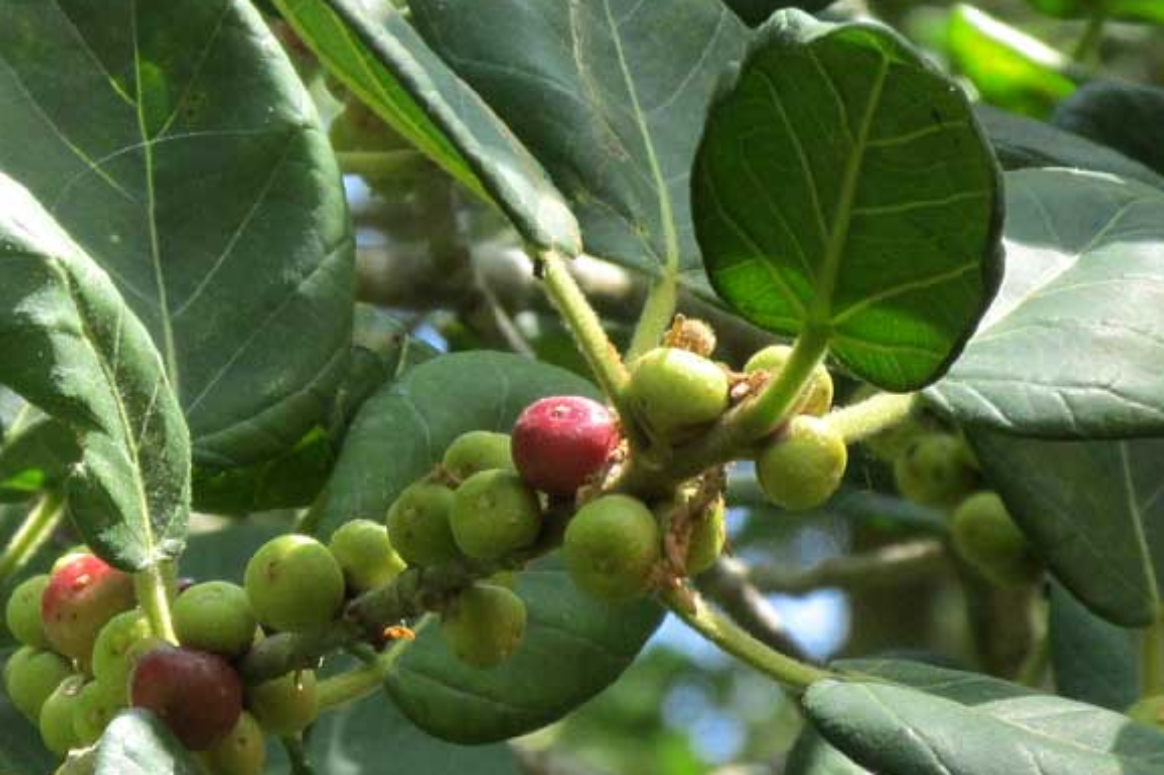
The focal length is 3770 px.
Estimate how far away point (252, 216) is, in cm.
50.8
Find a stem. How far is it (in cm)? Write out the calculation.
Pixel: (738, 639)
Endpoints: (659, 592), (816, 683)
Apparent size = √((816 - 659)² + (683 - 592)²) = 181 px
True size ≈ 2.2 cm
Distance = focal length × true size / apparent size = 3770 × 2.2 / 181 = 45.8 cm
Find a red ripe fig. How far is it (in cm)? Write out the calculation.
Pixel: (188, 693)
Endpoints: (137, 665), (236, 721)
Apparent size = √((236 - 137)² + (721 - 665)²) = 114 px
True size ≈ 1.4 cm
Distance = focal length × true size / apparent size = 3770 × 1.4 / 114 = 46.3 cm
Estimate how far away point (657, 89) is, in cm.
51.4
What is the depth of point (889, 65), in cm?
41.7
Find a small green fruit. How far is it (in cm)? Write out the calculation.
Pixel: (613, 548)
Endpoints: (613, 494), (613, 600)
Apparent size = 600 - 494 = 106 px
True size ≈ 1.2 cm
Distance = focal length × true size / apparent size = 3770 × 1.2 / 106 = 42.7 cm
